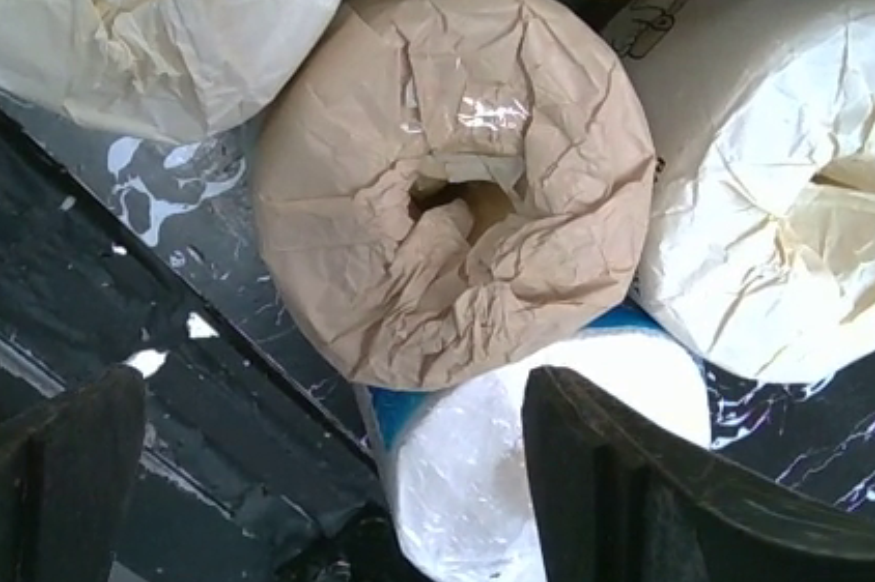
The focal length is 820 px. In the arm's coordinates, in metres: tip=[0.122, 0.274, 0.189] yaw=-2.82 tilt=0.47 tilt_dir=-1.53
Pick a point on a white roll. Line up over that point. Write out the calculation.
White roll: pixel (446, 446)
Spot straight below the gripper: (304, 253)
Error right in the image ≈ 0.042 m
Error up in the image ≈ -0.067 m
Image right, in the arm's axes = (cos(yaw), sin(yaw)) = (cos(-2.82), sin(-2.82)) = (-0.949, -0.316)
Image up, in the arm's axes = (-sin(yaw), cos(yaw)) = (0.316, -0.949)
Move = error right × image right + error up × image up = 0.042 × (-0.949, -0.316) + (-0.067) × (0.316, -0.949) = (-0.061, 0.050) m
Goal = tip + move = (0.122, 0.274) + (-0.061, 0.050) = (0.061, 0.324) m
Length of the move = √((-0.061)² + 0.050²) = 0.079 m
Already lined up (within 0.02 m)? 0.079 ≥ 0.02, so no
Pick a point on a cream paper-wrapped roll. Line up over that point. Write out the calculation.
Cream paper-wrapped roll: pixel (455, 154)
Spot straight below the gripper: (304, 253)
Error right in the image ≈ 0.039 m
Error up in the image ≈ 0.023 m
Image right, in the arm's axes = (cos(yaw), sin(yaw)) = (cos(-2.82), sin(-2.82)) = (-0.949, -0.316)
Image up, in the arm's axes = (-sin(yaw), cos(yaw)) = (0.316, -0.949)
Move = error right × image right + error up × image up = 0.039 × (-0.949, -0.316) + 0.023 × (0.316, -0.949) = (-0.030, -0.034) m
Goal = tip + move = (0.122, 0.274) + (-0.030, -0.034) = (0.092, 0.240) m
Length of the move = √((-0.030)² + (-0.034)²) = 0.045 m
Already lined up (within 0.02 m)? 0.045 ≥ 0.02, so no
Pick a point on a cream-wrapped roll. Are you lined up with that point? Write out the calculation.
Cream-wrapped roll: pixel (847, 133)
Spot straight below the gripper: (304, 253)
Error right in the image ≈ 0.144 m
Error up in the image ≈ 0.028 m
Image right, in the arm's axes = (cos(yaw), sin(yaw)) = (cos(-2.82), sin(-2.82)) = (-0.949, -0.316)
Image up, in the arm's axes = (-sin(yaw), cos(yaw)) = (0.316, -0.949)
Move = error right × image right + error up × image up = 0.144 × (-0.949, -0.316) + 0.028 × (0.316, -0.949) = (-0.128, -0.072) m
Goal = tip + move = (0.122, 0.274) + (-0.128, -0.072) = (-0.006, 0.202) m
Length of the move = √((-0.128)² + (-0.072)²) = 0.147 m
Lined up (within 0.02 m)? 0.147 ≥ 0.02, so no
